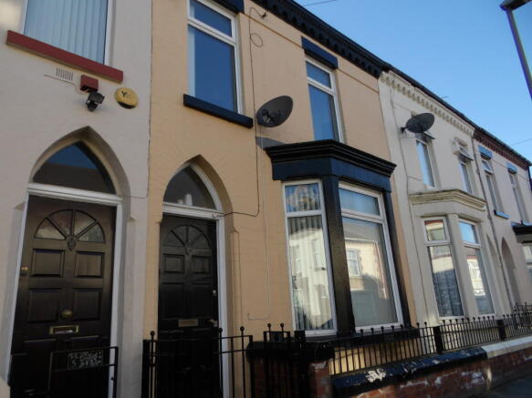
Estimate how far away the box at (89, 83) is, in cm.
379.0
